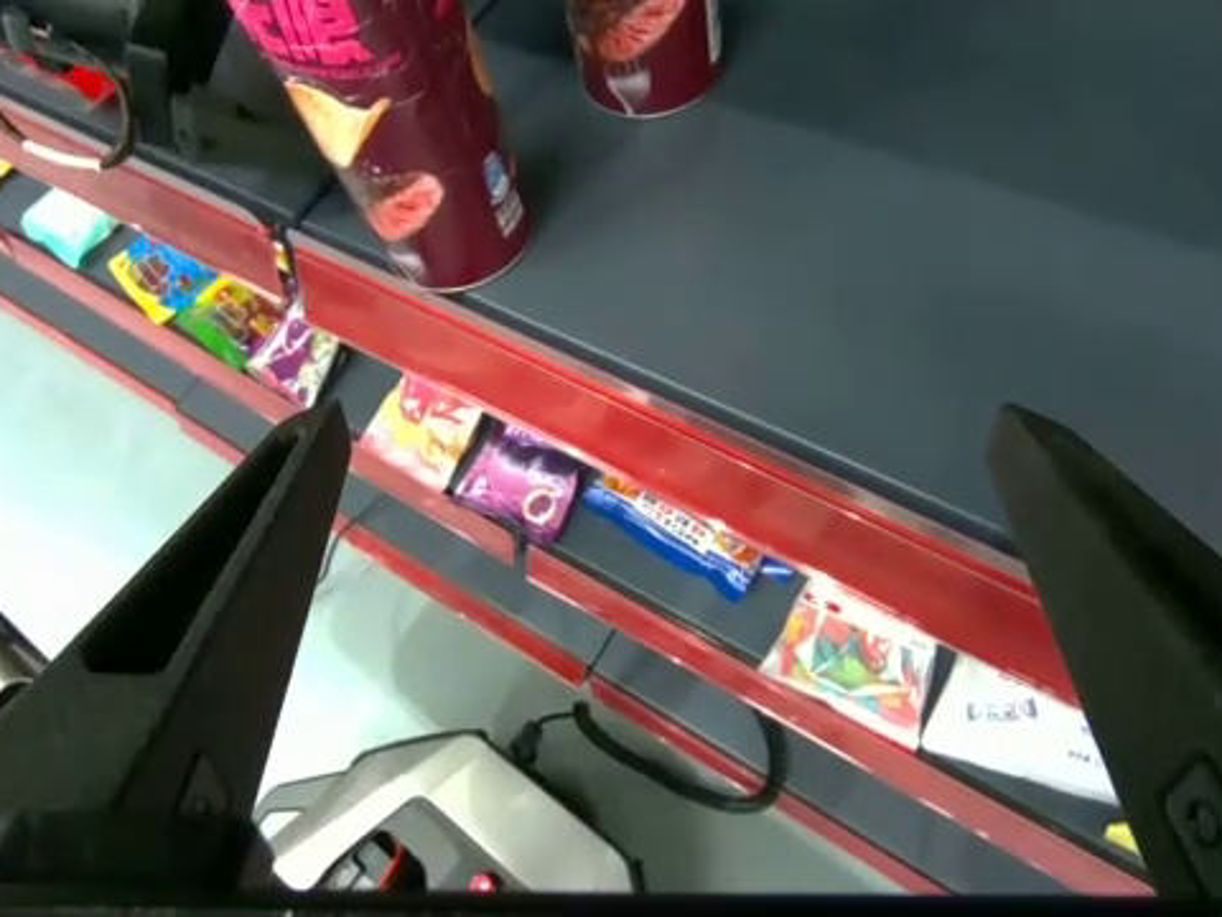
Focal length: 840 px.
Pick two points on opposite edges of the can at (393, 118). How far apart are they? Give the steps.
Physical size ≈ 6.0 cm
Opposite edges: (329, 159), (482, 63)
Size in the image = sqrt((482 - 329)^2 + (159 - 63)^2) = 181 px
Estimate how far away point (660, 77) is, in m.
0.353
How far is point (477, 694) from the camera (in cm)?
120.2
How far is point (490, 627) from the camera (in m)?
1.161
